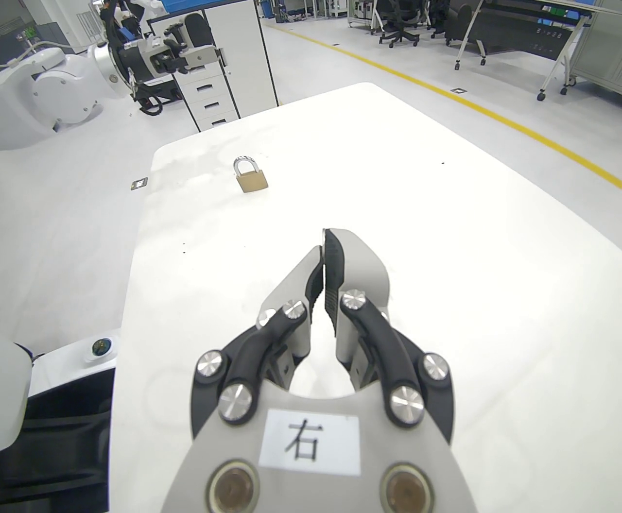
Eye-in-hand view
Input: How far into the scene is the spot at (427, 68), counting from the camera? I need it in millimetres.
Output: 2645
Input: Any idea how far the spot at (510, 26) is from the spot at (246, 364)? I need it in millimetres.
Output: 3432
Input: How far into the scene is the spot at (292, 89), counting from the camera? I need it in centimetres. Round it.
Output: 273
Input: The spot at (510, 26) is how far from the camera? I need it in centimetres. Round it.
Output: 204
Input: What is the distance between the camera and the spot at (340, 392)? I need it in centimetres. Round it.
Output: 20
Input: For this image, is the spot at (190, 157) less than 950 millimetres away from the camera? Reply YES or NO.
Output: YES
